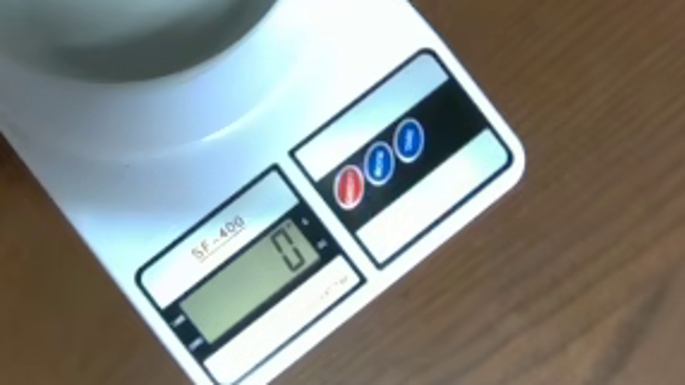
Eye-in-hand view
est. distance the surface at [63, 302] to the surface at [44, 84]: 8.8 cm
the surface at [108, 168] vs the surface at [511, 130] nearer camera: the surface at [108, 168]
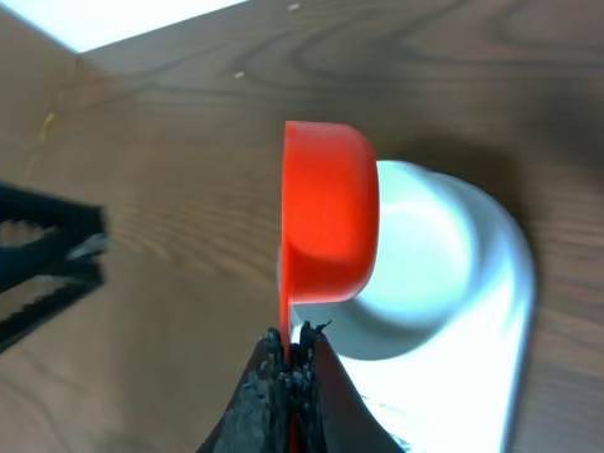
est. distance the surface at [254, 218] to the surface at [471, 419]: 25.3 cm
the surface at [472, 195] vs the surface at [77, 155] nearer camera: the surface at [472, 195]
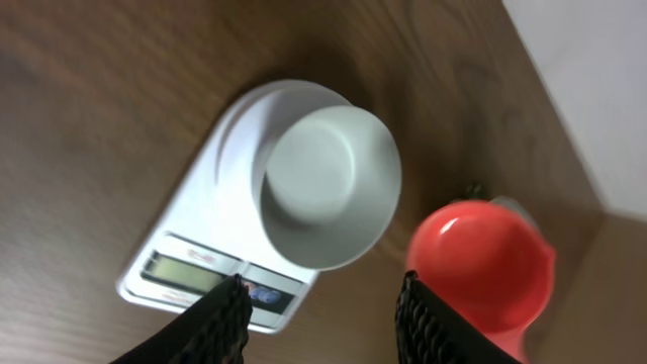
est. distance the surface at [319, 129] to the surface at [329, 154]: 2.3 cm
the surface at [109, 64] vs the surface at [353, 89] nearer camera: the surface at [109, 64]
